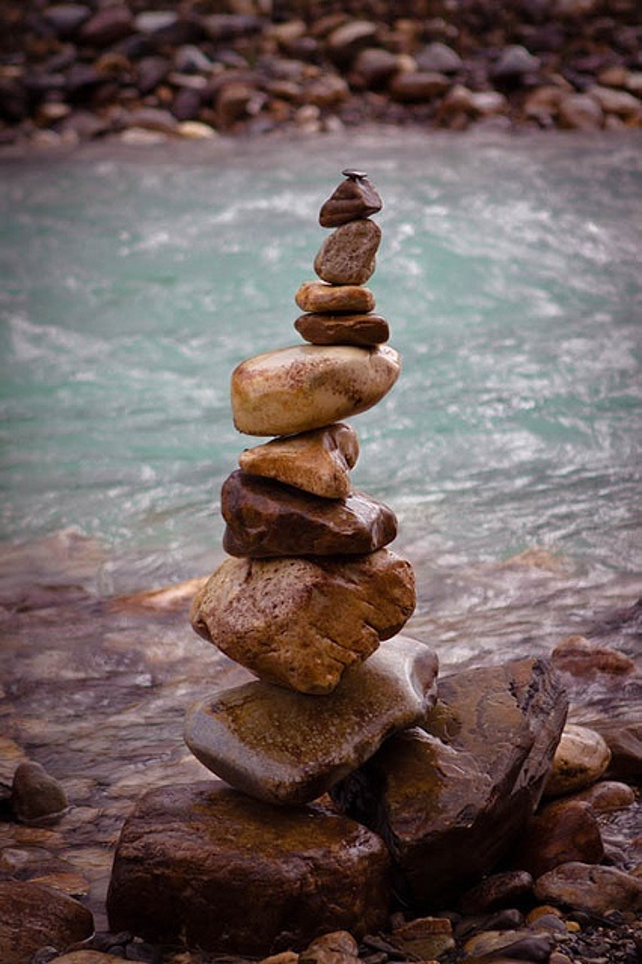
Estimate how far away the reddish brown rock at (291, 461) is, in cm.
391.0
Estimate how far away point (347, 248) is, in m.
3.932
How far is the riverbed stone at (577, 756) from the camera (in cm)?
427.0
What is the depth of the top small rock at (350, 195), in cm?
391.2
